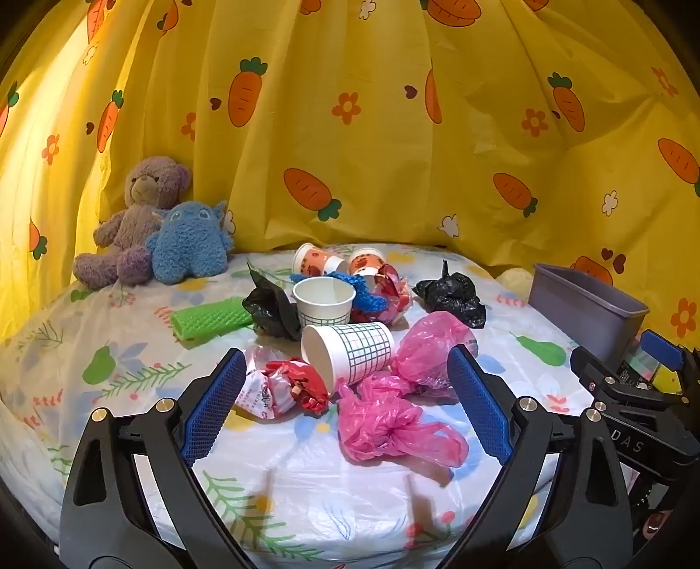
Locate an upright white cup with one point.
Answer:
(324,299)

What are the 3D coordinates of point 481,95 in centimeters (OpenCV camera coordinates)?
(35.6, -48.6, 51.4)

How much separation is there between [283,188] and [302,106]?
0.211m

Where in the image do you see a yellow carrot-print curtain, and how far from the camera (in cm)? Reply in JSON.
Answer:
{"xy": [394, 131], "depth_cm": 50.1}

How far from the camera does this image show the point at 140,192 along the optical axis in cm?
48.5

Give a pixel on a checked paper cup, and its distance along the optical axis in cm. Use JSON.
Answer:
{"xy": [350, 352], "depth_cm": 22.9}

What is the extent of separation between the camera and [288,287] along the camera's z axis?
47.0 cm

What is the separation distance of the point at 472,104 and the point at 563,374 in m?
0.667

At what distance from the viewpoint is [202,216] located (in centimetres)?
51.9

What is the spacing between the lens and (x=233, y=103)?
47.6 centimetres

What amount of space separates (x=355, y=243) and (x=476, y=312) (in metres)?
0.376

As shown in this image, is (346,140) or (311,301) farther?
(346,140)

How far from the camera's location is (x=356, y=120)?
0.534 meters

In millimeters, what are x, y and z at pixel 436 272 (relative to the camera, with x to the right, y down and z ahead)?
(181, -13, 519)

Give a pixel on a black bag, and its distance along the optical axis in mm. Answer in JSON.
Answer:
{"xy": [452, 293], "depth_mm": 372}

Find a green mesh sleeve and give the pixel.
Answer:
(211,319)

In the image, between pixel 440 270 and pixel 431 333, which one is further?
pixel 440 270

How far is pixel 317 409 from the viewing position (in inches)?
8.10

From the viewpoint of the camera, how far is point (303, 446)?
18.3 centimetres

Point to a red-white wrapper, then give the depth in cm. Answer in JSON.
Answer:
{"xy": [285, 389], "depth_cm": 20.5}

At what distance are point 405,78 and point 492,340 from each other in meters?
0.521

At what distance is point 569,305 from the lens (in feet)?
1.037

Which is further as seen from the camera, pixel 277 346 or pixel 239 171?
pixel 239 171
